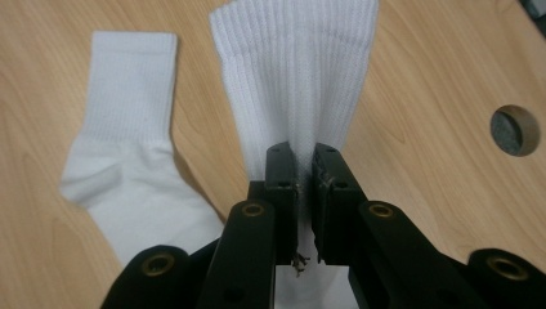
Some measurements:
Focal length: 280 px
Point <488, 165> — depth?
Options: 0.257 meters | 0.489 meters
=> 0.257 meters
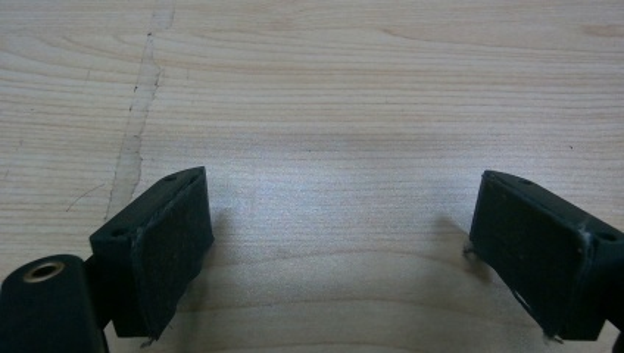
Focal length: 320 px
Point <28, 83> — depth?
Options: 0.141 meters | 0.095 meters | 0.063 meters | 0.211 meters
=> 0.141 meters
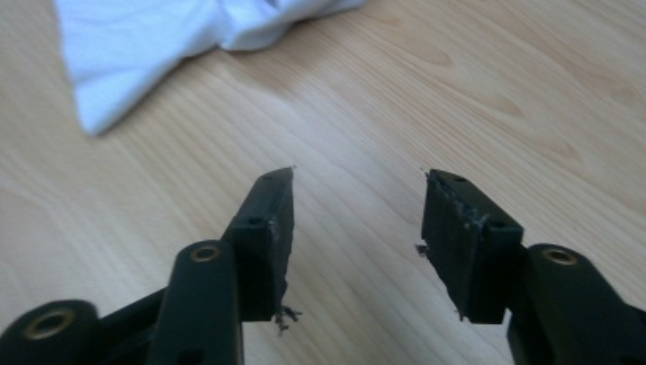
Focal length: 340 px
Point <303, 205> — depth?
Options: 0.165 meters | 0.663 meters | 1.331 meters | 0.330 meters
=> 0.165 meters
